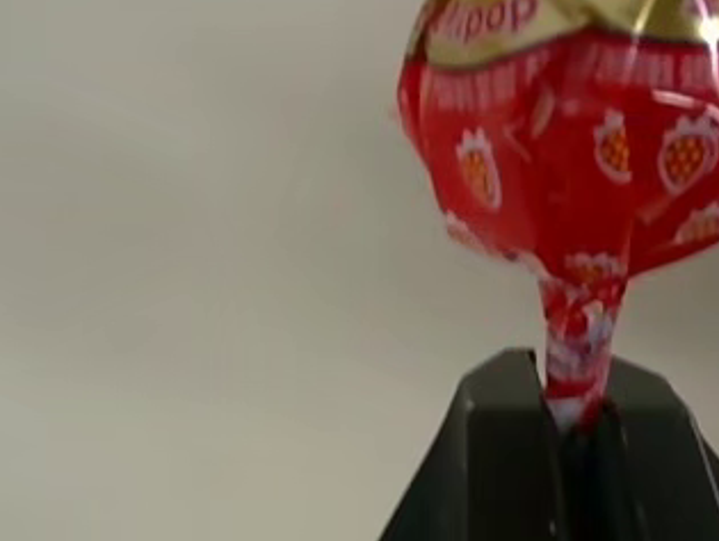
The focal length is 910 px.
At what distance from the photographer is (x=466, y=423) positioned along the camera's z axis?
7.6 centimetres

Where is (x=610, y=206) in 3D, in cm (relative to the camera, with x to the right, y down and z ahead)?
(1.9, -0.5, 6.9)

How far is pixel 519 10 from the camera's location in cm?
7.0

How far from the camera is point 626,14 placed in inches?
2.61

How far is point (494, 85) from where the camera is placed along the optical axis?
7.1cm

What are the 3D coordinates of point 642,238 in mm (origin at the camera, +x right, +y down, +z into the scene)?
(22, -3, 69)

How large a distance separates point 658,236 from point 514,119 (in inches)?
0.57

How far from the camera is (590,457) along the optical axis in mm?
74

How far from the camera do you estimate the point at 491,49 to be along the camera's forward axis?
0.071 m

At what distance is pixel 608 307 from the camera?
0.238 feet

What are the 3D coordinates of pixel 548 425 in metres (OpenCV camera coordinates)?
(0.016, 0.013, 0.075)

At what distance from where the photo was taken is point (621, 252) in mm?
70

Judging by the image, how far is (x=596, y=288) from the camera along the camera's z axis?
2.82 inches
